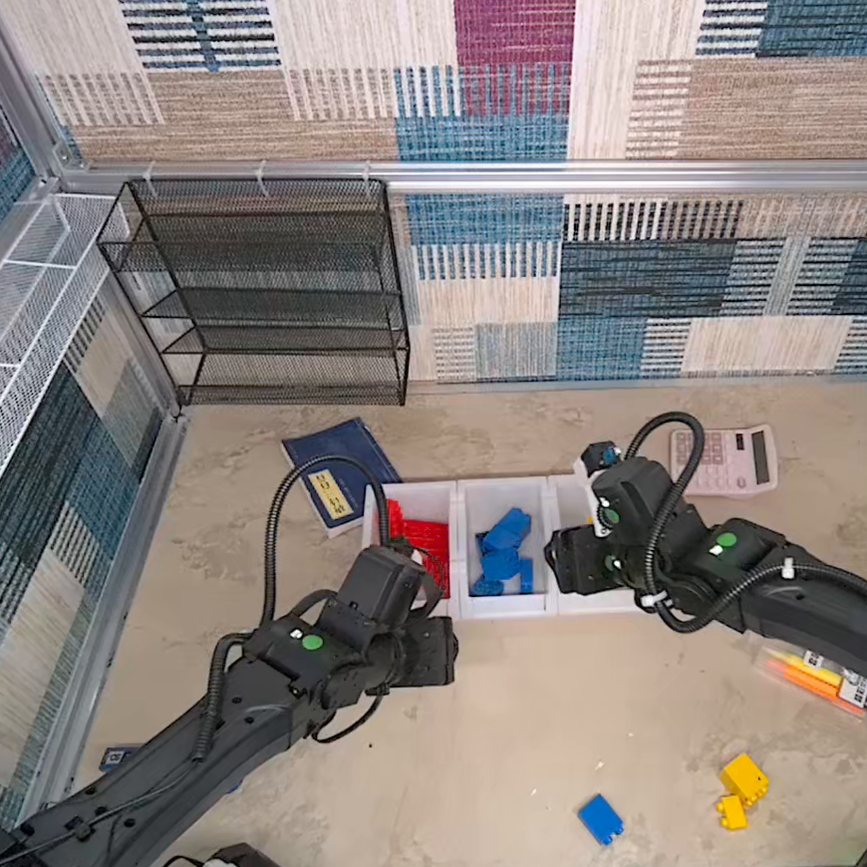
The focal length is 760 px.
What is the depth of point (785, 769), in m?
0.852
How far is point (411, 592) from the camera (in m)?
0.655
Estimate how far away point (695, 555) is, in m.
0.608
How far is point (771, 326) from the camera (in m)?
1.197
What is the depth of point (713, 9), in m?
0.825
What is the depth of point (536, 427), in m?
1.176
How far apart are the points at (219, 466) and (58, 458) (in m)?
0.221
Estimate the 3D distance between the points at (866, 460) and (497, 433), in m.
0.556
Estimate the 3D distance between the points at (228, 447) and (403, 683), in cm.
60.0
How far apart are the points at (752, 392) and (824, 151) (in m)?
0.384
